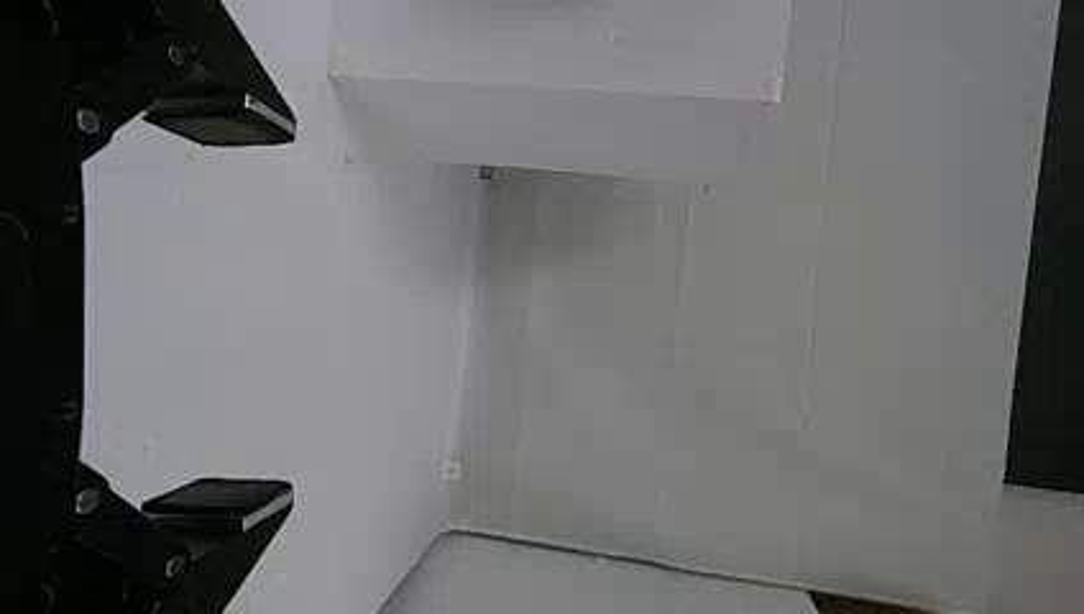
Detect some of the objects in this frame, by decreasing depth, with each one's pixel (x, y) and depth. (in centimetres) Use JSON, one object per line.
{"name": "white panel", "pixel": [295, 313], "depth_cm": 50.3}
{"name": "white box", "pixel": [632, 88], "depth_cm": 46.2}
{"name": "white panel", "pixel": [735, 49], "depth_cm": 45.0}

